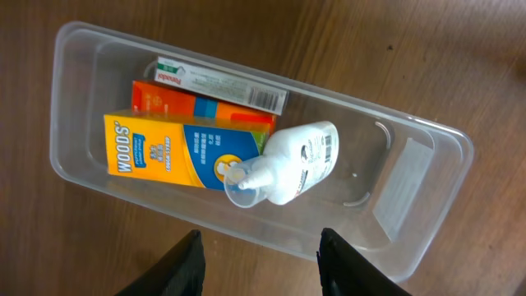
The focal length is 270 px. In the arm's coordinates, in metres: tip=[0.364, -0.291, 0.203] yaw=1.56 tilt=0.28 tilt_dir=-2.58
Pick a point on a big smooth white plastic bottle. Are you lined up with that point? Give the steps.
Big smooth white plastic bottle: pixel (273, 177)
Spot straight below the gripper: (285, 162)
Error right in the picture ~ -0.008 m
Error up in the picture ~ -0.011 m
Picture right, in the arm's axes = (cos(yaw), sin(yaw)) = (cos(1.56), sin(1.56)) = (0.011, 1.000)
Picture up, in the arm's axes = (-sin(yaw), cos(yaw)) = (-1.000, 0.011)
Move = error right * picture right + error up * picture up = -0.008 * (0.011, 1.000) + (-0.011) * (-1.000, 0.011) = (0.011, -0.008) m
New position = tip + move = (0.364, -0.291) + (0.011, -0.008) = (0.375, -0.299) m
Distance to move = sqrt(0.011**2 + (-0.008)**2) = 0.014 m
Lined up (within 0.02 m)? 0.014 < 0.02, so yes
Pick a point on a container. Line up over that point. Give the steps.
Container: pixel (382, 200)
Spot straight below the gripper: (285, 162)
Error right in the picture ~ 0.099 m
Error up in the picture ~ -0.060 m
Picture right, in the arm's axes = (cos(yaw), sin(yaw)) = (cos(1.56), sin(1.56)) = (0.011, 1.000)
Picture up, in the arm's axes = (-sin(yaw), cos(yaw)) = (-1.000, 0.011)
Move = error right * picture right + error up * picture up = 0.099 * (0.011, 1.000) + (-0.060) * (-1.000, 0.011) = (0.061, 0.098) m
New position = tip + move = (0.364, -0.291) + (0.061, 0.098) = (0.425, -0.193) m
Distance to move = sqrt(0.061**2 + 0.098**2) = 0.115 m
Already lined up (within 0.02 m)? 0.115 >= 0.02, so no
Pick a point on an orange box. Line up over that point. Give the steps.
Orange box: pixel (156, 99)
Spot straight below the gripper: (285, 162)
Error right in the picture ~ -0.130 m
Error up in the picture ~ 0.043 m
Picture right, in the arm's axes = (cos(yaw), sin(yaw)) = (cos(1.56), sin(1.56)) = (0.011, 1.000)
Picture up, in the arm's axes = (-sin(yaw), cos(yaw)) = (-1.000, 0.011)
Move = error right * picture right + error up * picture up = -0.130 * (0.011, 1.000) + 0.043 * (-1.000, 0.011) = (-0.044, -0.130) m
New position = tip + move = (0.364, -0.291) + (-0.044, -0.130) = (0.320, -0.421) m
Distance to move = sqrt((-0.044)**2 + (-0.130)**2) = 0.137 m
Already lined up (within 0.02 m)? 0.137 >= 0.02, so no
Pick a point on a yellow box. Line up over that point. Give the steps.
Yellow box: pixel (176, 149)
Spot straight below the gripper: (285, 162)
Error right in the picture ~ -0.094 m
Error up in the picture ~ 0.002 m
Picture right, in the arm's axes = (cos(yaw), sin(yaw)) = (cos(1.56), sin(1.56)) = (0.011, 1.000)
Picture up, in the arm's axes = (-sin(yaw), cos(yaw)) = (-1.000, 0.011)
Move = error right * picture right + error up * picture up = -0.094 * (0.011, 1.000) + 0.002 * (-1.000, 0.011) = (-0.003, -0.094) m
New position = tip + move = (0.364, -0.291) + (-0.003, -0.094) = (0.361, -0.385) m
Distance to move = sqrt((-0.003)**2 + (-0.094)**2) = 0.094 m
Already lined up (within 0.02 m)? 0.094 >= 0.02, so no
